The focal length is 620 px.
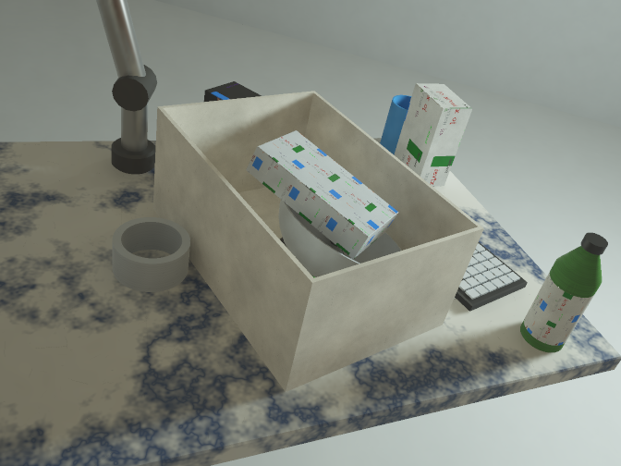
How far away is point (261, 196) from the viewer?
3.365 ft

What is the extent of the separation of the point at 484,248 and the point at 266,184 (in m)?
0.420

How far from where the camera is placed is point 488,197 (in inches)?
110.45

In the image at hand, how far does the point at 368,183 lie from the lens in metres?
0.920

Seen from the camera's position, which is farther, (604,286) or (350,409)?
(604,286)

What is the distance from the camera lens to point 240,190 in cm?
102.1

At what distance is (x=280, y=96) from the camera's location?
0.951 m

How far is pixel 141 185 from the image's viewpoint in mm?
994

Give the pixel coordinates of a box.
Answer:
(322, 192)

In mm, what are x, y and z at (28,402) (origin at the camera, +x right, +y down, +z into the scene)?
(-289, 174, 654)

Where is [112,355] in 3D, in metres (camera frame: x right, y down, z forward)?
(-0.225, 0.139, 0.720)

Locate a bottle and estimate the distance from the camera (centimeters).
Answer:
(565, 295), 79.7 centimeters

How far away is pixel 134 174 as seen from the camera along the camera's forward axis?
101.5 centimetres

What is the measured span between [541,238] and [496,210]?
23.3 centimetres

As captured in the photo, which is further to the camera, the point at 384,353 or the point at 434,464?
the point at 434,464

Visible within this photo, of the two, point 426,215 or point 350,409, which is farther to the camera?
point 426,215

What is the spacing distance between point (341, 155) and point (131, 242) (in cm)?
33.5

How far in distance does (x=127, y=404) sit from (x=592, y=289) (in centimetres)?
57.9

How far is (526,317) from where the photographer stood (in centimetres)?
86.9
